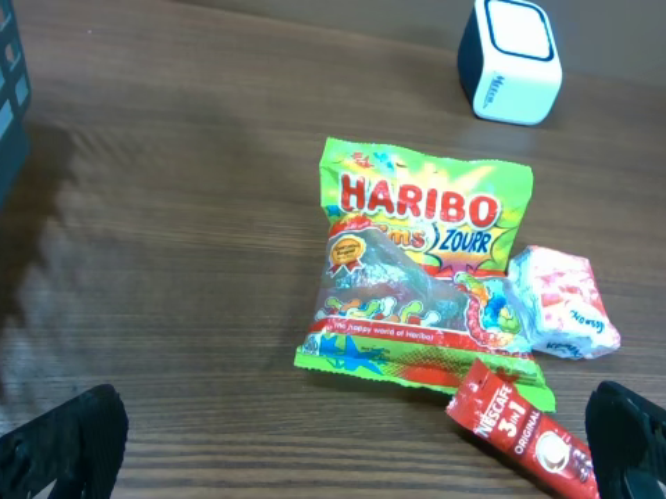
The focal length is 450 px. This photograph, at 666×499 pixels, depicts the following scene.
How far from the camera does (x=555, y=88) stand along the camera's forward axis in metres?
0.443

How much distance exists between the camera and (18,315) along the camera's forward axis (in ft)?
0.789

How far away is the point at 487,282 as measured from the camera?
0.912ft

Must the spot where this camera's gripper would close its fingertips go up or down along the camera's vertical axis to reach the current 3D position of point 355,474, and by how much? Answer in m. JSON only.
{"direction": "down", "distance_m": 0.073}

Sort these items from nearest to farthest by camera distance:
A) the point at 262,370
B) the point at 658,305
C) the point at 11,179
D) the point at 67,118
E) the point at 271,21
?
the point at 262,370
the point at 11,179
the point at 658,305
the point at 67,118
the point at 271,21

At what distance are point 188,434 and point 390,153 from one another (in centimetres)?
20.7

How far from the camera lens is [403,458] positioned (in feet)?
0.725

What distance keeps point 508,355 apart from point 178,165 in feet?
0.857

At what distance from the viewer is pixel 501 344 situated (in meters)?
0.239

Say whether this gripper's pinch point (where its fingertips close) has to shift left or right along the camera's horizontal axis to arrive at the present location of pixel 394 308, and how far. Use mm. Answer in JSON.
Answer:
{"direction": "right", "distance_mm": 29}

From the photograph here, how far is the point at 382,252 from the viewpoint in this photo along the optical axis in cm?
26.5

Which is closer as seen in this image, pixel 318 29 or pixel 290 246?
pixel 290 246

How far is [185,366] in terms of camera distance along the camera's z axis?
0.774ft

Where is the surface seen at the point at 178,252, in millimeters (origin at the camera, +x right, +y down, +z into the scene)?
(-95, 2, 285)

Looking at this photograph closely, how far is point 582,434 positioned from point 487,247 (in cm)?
12.2

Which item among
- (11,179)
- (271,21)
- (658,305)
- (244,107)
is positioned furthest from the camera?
(271,21)

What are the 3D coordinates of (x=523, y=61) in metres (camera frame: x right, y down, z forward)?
(0.190, -0.188, 0.436)

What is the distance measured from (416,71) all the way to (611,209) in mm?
261

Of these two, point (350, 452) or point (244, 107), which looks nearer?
point (350, 452)

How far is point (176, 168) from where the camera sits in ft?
1.105

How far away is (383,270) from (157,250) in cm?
14.0

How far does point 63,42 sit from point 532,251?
44.9 cm

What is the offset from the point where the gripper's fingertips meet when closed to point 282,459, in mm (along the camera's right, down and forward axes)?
(-28, 65, 117)

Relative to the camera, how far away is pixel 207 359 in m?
0.241

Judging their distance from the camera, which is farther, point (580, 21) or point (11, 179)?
point (580, 21)

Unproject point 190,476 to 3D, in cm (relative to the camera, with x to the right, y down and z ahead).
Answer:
(-6.3, 10.0, 20.2)

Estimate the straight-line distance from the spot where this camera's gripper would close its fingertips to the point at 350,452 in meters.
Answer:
0.140
